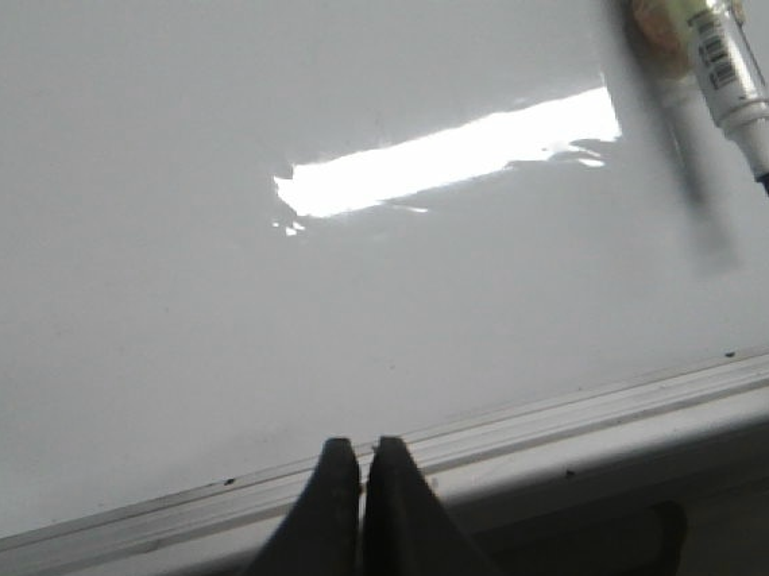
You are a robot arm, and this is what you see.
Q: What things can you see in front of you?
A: I can see a glossy white board with a pale frame, a white pen-like object with a barcode, and two dark gripper fingers.
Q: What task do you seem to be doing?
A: Possibly writing on or wiping a whiteboard
Q: Give the up/down error between the gripper's forward axis and the marker located at (730,81), measured in the wrist camera view. Report lengths in centimetres. Positive means down.
A: -6.3
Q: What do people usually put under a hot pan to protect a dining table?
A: A trivet or heatproof mat
Q: Lateral offset direction of the marker located at (730,81) relative to the TCP: left or right?
A: right
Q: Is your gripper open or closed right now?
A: The gripper looks closed, with its two dark fingers almost touching.
